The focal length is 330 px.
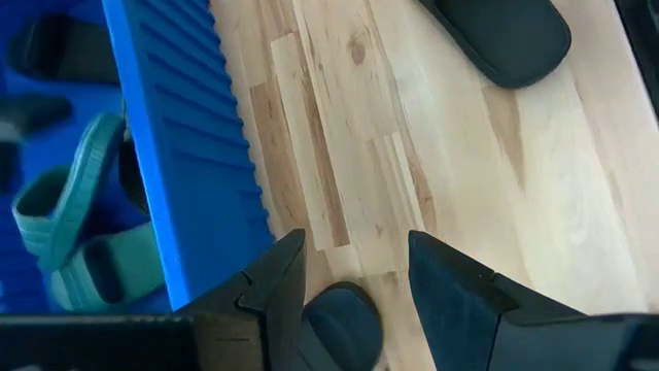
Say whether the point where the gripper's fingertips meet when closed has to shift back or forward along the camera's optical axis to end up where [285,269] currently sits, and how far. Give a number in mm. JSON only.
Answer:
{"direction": "back", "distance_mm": 35}

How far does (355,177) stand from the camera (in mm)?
394

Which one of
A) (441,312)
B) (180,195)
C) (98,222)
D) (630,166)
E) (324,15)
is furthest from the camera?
(98,222)

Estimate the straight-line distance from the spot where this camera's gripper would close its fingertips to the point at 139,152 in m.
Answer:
0.206

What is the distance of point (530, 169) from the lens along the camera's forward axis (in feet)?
1.102

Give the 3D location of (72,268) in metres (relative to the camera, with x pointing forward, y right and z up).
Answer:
(0.421, -0.331, -0.102)

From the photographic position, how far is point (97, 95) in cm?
50.3

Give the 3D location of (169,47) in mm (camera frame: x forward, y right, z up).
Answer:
(329, -162, 140)

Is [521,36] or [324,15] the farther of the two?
[324,15]

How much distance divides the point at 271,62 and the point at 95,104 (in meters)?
0.291

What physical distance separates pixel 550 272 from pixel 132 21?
0.437m

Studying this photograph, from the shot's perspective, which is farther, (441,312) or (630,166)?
(630,166)

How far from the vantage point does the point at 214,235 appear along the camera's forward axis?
0.287 metres

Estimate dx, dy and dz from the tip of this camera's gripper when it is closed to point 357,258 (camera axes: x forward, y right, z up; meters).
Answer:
(0.280, 0.020, -0.062)

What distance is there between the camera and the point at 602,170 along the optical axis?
316 mm

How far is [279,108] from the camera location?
430 mm

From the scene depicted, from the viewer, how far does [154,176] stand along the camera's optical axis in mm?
238

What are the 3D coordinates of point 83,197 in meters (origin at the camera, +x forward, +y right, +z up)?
(0.357, -0.268, -0.009)

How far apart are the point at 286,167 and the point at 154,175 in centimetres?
19.9

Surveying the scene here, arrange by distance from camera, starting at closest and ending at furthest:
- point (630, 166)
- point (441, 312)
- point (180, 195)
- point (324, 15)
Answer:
1. point (441, 312)
2. point (180, 195)
3. point (630, 166)
4. point (324, 15)

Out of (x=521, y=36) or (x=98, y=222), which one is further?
(x=98, y=222)

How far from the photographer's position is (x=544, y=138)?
0.333m

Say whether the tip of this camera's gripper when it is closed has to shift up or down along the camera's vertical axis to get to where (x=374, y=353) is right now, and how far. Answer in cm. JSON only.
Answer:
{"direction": "down", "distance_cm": 15.4}

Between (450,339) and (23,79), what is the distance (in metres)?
0.739

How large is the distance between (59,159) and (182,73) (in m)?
0.336

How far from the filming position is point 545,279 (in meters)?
0.329
